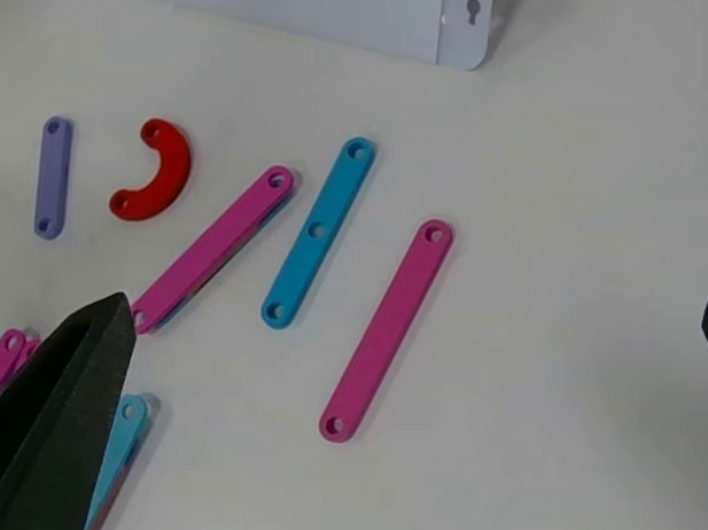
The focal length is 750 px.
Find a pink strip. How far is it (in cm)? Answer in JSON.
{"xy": [430, 244], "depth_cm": 39.6}
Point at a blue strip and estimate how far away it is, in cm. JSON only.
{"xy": [354, 162], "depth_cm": 42.3}
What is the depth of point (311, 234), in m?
0.42
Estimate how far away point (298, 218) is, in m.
0.43
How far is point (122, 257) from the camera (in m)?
0.47
